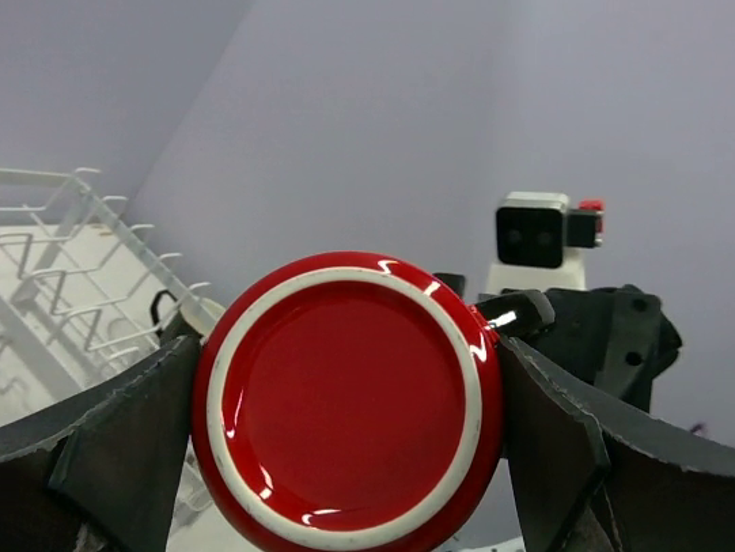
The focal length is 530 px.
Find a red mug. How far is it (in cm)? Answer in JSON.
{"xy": [347, 412], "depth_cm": 13.2}
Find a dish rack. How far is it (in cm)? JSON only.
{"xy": [38, 344], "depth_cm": 31.7}
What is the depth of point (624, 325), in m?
0.28
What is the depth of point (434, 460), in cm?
12.8
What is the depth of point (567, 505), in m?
0.10
